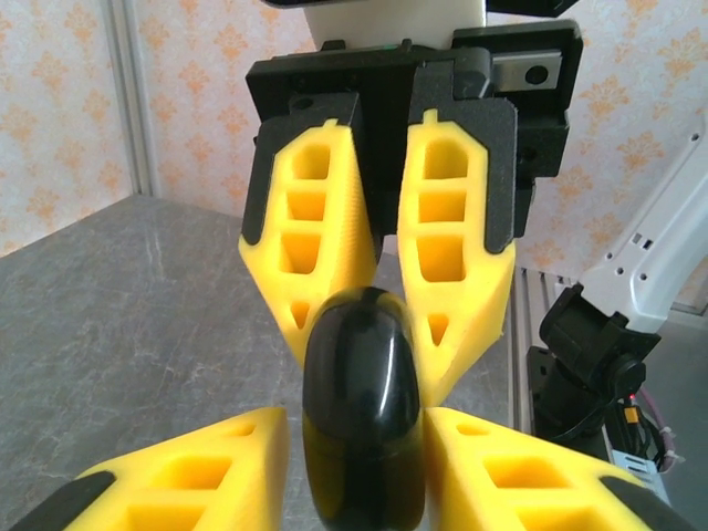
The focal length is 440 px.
Is it the case at (365, 366) or point (324, 48) that's closer to the camera?
The case at (365, 366)

Is it point (230, 381) or point (142, 248) that's closer to the camera?
Point (230, 381)

Is it point (230, 388) or point (31, 128) that's closer to the camera?
Point (230, 388)

Is it point (436, 419) or point (615, 333) that's closer to the camera?
Point (436, 419)

what's the real distance point (31, 128) to point (324, 48)
I need it in meters.
About 0.694 m

dist the case at (365, 366) to point (436, 419) (meters)?
About 0.019 m

